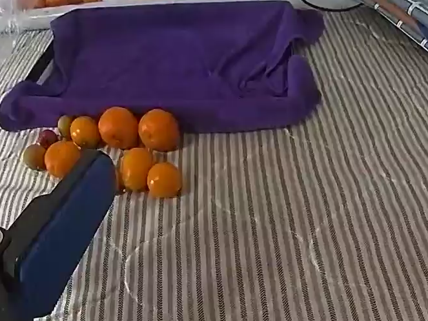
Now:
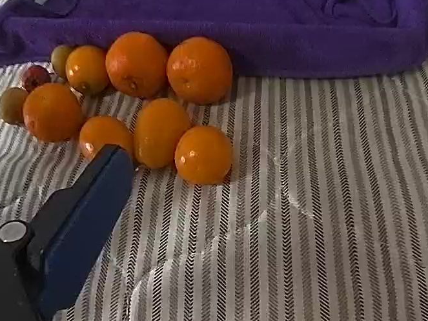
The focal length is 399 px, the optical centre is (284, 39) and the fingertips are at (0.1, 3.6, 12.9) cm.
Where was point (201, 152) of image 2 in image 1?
[162, 177]
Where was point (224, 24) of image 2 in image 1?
[172, 100]
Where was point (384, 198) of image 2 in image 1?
[273, 200]
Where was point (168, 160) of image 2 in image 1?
[143, 184]
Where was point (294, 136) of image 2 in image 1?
[219, 167]
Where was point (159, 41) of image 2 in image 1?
[132, 112]
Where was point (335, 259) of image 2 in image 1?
[243, 235]
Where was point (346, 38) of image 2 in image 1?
[251, 106]
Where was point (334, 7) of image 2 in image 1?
[246, 84]
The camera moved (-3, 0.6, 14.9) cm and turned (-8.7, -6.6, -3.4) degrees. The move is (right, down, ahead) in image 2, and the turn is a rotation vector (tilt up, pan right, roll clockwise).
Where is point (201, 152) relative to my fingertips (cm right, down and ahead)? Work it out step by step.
Same point in image 1: (162, 177)
Lens distortion: too large to triangulate
Estimated depth ≈ 19.8 cm
Right of the camera ≈ -4.3 cm
Down from the camera ≈ 5.8 cm
From the fingertips = (right, down, depth) − fingertips = (-4.3, 5.8, 19.8) − (0.1, 3.6, 12.9) = (-4.4, 2.2, 6.9) cm
If I closed now, would that point be between the fingertips? no
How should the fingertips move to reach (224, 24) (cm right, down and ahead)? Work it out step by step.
Same point in image 1: (172, 100)
Lens distortion: small
Without the rotation = (172, 100) rotated by (8.7, 6.6, 3.4) degrees = (220, 33)
Parallax in y = 33 − 24 = 9 px, too small to triangulate
Estimated depth ≈ 24.9 cm
Right of the camera = (x − centre x) × depth ÷ focal length = (224 − 284) × 24.9 ÷ 399 = -3.7 cm
Down from the camera = (y − centre y) × depth ÷ focal length = (24 − 39) × 24.9 ÷ 399 = -0.9 cm
From the fingertips = (right, down, depth) − fingertips = (-3.7, -0.9, 24.9) − (0.1, 3.6, 12.9) = (-3.8, -4.5, 12.0) cm
If I closed now, would that point be between the fingertips? no
